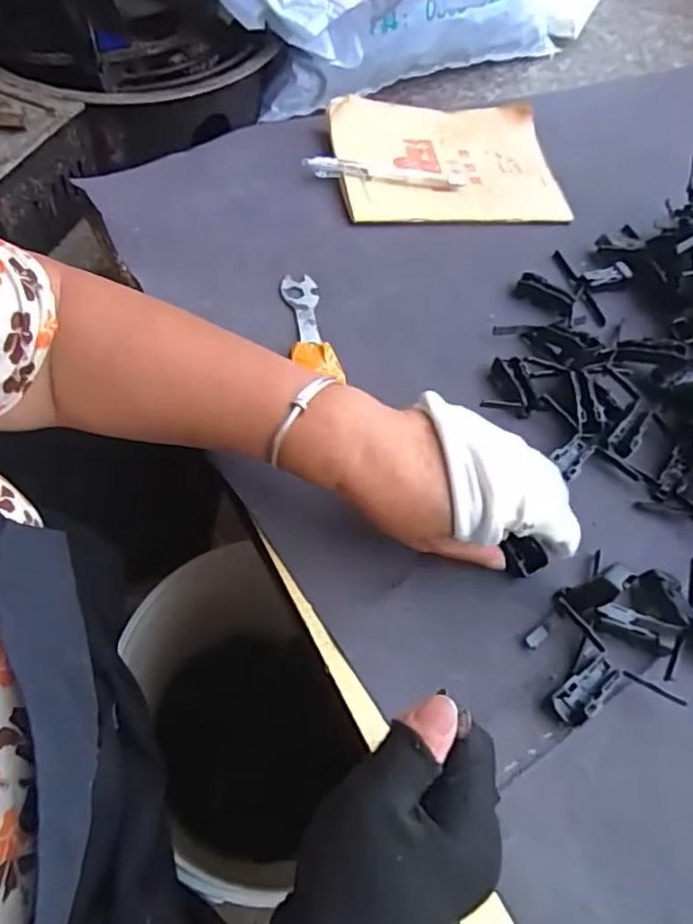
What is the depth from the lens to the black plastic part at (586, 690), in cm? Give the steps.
Edge pixels: (560, 721), (615, 668)
Actual size parallel to the image plane ≈ 4.3 cm
Apparent size = √((615 - 560)² + (721 - 668)²) = 76 px
Focal length ≈ 620 px
Distance from the camera = focal length × actual size / apparent size = 620 × 4.3 / 76 = 35.1 cm
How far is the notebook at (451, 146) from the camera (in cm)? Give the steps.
Edge pixels: (340, 189), (561, 188)
Actual size parallel to the image plane ≈ 20.7 cm
Apparent size = √((561 - 340)² + (189 - 188)²) = 221 px
Distance from the camera = focal length × actual size / apparent size = 620 × 20.7 / 221 = 58.1 cm
